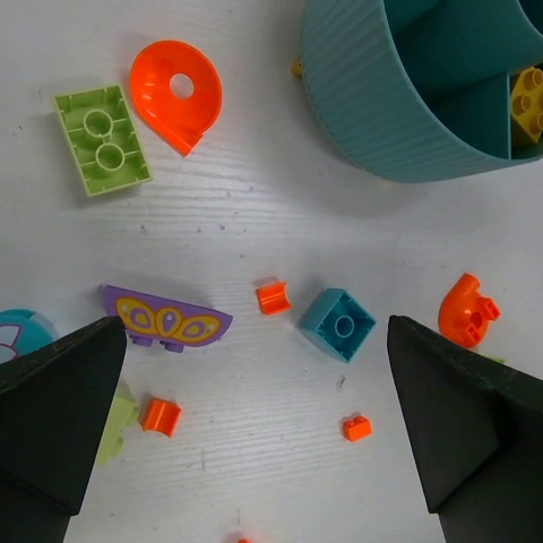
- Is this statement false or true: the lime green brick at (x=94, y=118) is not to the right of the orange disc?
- True
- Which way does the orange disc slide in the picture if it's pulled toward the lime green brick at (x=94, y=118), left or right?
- Left
